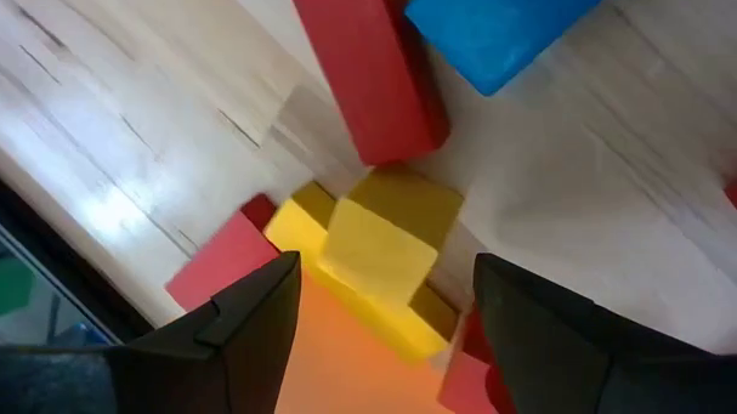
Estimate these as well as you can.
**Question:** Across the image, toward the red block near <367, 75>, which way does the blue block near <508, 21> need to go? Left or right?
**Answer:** left

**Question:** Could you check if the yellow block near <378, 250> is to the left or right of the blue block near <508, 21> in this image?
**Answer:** left

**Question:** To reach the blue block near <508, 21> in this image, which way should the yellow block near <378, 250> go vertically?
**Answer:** up

